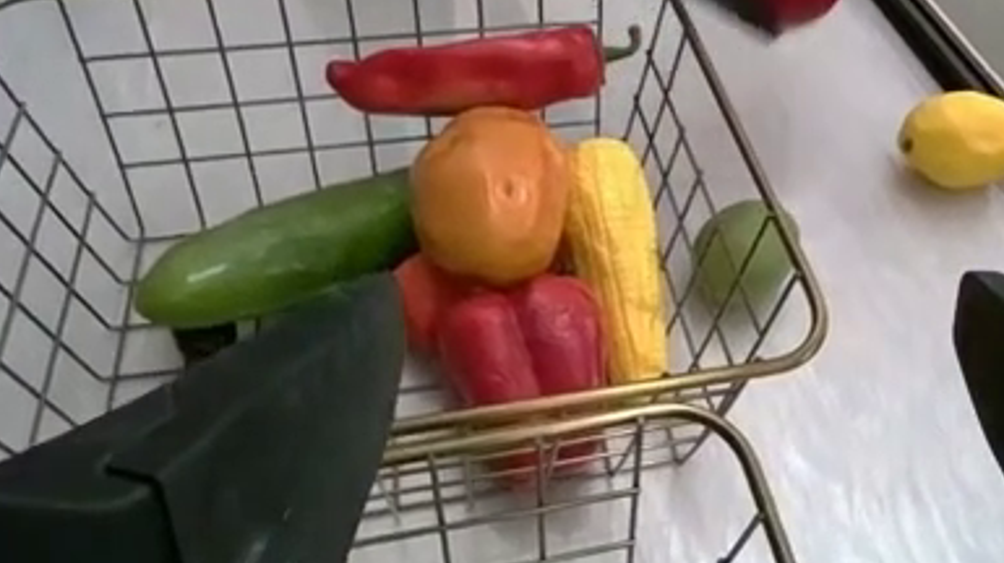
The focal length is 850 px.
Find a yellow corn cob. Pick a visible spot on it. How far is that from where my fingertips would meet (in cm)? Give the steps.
Where the fingertips would meet: at (686, 314), depth ≈ 10.9 cm
Yellow corn cob: at (611, 217), depth ≈ 36.2 cm
Forward = object depth - fingertip depth = 36.2 - 10.9 = 25.3 cm
Right of the fingertips ≈ -0.7 cm
Down from the fingertips ≈ 0.2 cm
Straight-line distance = √(forward² + right² + down²) = √(25.3² + (-0.7)² + 0.2²) = 25.3 cm
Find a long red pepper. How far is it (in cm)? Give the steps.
Position in the image: (525, 71)
Edges: (481, 40), (490, 105)
Apparent span = √((490 - 481)² + (105 - 40)²) = 66 px
True span ≈ 2.8 cm
Depth = focal length · true span / apparent span = 850 · 2.8 / 66 = 36.1 cm
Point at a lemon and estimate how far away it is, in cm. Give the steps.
Position in the image: (960, 134)
Edges: (962, 92), (962, 188)
Apparent span = 188 - 92 = 96 px
True span ≈ 5.2 cm
Depth = focal length · true span / apparent span = 850 · 5.2 / 96 = 46.0 cm
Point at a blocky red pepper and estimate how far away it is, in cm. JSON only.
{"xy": [520, 337], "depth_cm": 31.4}
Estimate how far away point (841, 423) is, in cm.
36.7
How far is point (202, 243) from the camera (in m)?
0.337
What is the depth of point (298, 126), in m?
0.467
